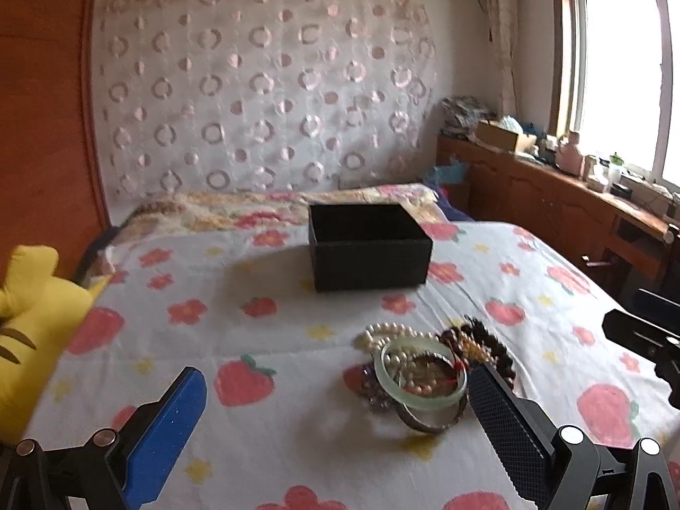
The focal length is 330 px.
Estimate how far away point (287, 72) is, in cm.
176.1
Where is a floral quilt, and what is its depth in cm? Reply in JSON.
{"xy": [295, 495], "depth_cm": 16.5}
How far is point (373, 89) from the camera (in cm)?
192.7
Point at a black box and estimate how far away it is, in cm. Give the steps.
Location: (360, 247)
Endpoints: (310, 248), (432, 245)
Apparent size = sqrt((432 - 310)^2 + (248 - 245)^2) = 122 px
Actual size: about 13.0 cm
Distance = focal length * actual size / apparent size = 330 * 13.0 / 122 = 35.2 cm
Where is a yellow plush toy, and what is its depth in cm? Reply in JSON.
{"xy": [60, 306], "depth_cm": 45.7}
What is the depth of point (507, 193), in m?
1.638
